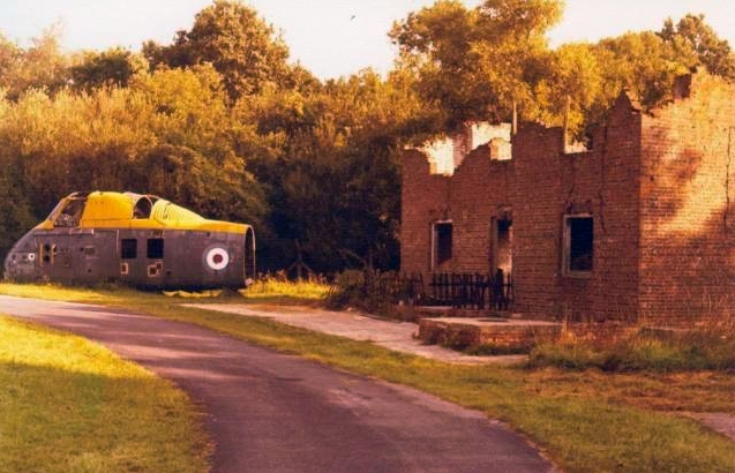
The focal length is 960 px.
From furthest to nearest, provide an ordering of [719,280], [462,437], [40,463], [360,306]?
1. [360,306]
2. [719,280]
3. [462,437]
4. [40,463]

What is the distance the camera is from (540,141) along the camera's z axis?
26091 mm

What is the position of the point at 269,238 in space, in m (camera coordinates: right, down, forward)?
(-4.72, 0.08, 46.03)

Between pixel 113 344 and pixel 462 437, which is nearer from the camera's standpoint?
pixel 462 437

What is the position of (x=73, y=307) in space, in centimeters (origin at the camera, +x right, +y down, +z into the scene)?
(-833, 201, 2707)

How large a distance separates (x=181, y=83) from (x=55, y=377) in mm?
43609

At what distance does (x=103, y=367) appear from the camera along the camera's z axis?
15.5 meters

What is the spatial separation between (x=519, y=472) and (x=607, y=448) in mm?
1685

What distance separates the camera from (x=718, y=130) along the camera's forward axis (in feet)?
76.9

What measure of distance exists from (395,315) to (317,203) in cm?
1814

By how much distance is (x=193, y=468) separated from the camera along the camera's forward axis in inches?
360

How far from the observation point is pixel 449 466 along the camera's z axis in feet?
30.8

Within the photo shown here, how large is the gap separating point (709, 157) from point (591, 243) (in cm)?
365

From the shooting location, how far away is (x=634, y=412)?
12.9m

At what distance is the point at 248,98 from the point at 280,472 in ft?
173

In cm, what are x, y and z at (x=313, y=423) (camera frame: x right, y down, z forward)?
(-66, 227, 1160)

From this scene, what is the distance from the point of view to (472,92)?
41.8 m

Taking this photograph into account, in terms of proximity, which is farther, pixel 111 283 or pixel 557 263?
pixel 111 283

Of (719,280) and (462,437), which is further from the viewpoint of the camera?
(719,280)

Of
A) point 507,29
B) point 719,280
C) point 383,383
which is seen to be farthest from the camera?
point 507,29

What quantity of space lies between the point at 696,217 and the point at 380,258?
2280 cm

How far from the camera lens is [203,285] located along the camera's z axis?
122 feet

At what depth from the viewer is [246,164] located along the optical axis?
4716cm
